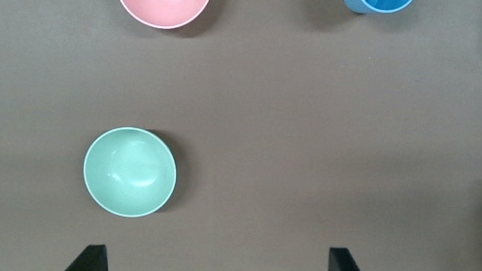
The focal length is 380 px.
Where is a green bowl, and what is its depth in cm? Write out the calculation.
Position in the image: (130, 171)
Edges: (84, 172), (175, 172)
Size in the image = 175 - 84 = 91 px
Real size ≈ 13.4 cm
Depth = focal length * real size / size in the image = 380 * 13.4 / 91 = 56.0 cm
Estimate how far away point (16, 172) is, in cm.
60.2
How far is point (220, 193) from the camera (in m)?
0.61
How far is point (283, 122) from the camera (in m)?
0.59
